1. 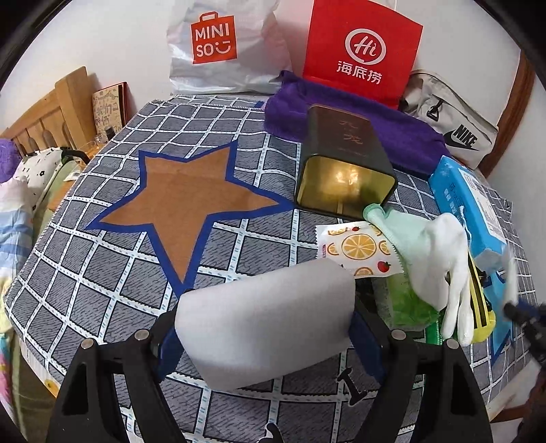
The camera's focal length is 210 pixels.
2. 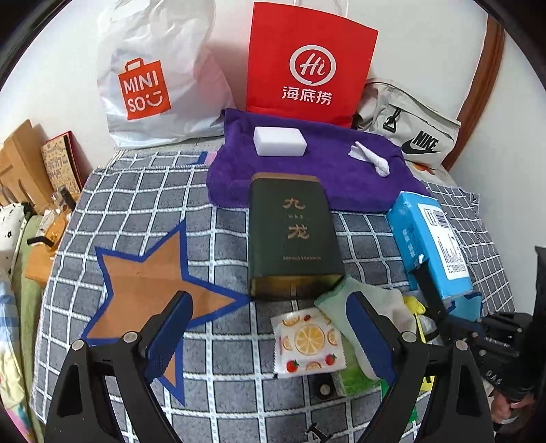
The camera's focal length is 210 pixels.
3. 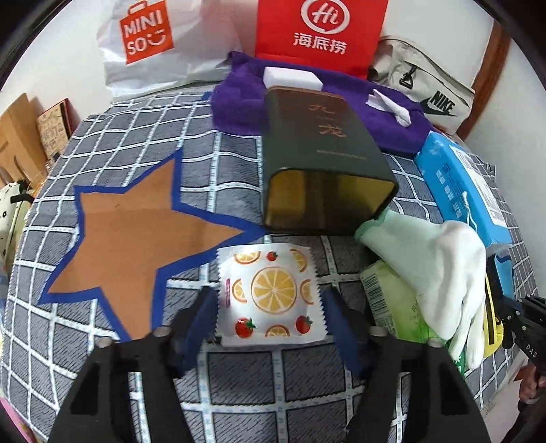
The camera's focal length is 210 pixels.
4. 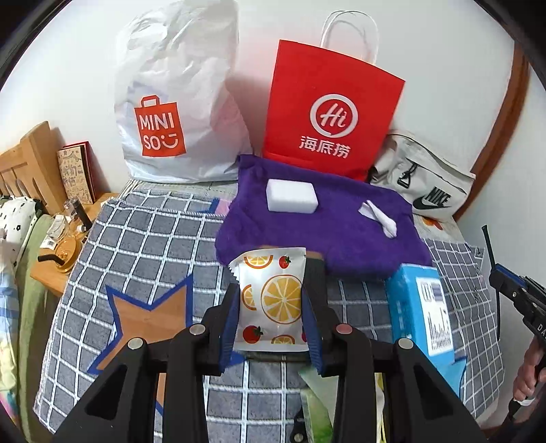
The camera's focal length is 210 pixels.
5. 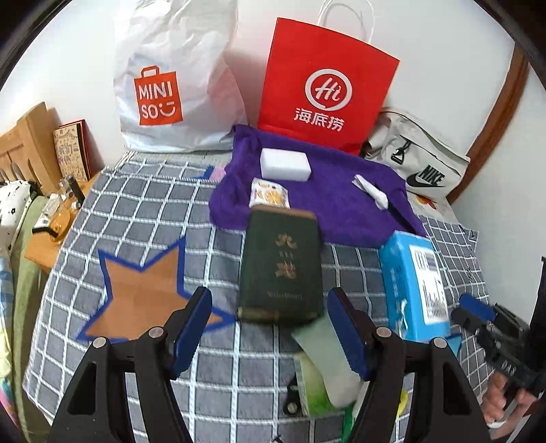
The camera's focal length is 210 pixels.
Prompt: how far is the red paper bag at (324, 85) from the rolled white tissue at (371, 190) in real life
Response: ~0.213 m

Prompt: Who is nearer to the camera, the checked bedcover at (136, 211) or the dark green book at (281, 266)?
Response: The dark green book

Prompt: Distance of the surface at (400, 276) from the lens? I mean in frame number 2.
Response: ~0.235 m

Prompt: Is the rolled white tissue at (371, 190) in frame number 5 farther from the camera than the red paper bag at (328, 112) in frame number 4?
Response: Yes

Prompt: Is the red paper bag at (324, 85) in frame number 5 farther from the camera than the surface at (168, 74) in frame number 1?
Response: No

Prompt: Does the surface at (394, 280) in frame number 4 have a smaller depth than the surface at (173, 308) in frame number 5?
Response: No

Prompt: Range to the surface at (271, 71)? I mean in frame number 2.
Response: ~0.285 m

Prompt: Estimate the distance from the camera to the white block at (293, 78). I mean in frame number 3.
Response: ~0.235 m

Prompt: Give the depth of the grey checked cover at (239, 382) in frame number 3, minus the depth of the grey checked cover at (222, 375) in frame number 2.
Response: -0.057 m

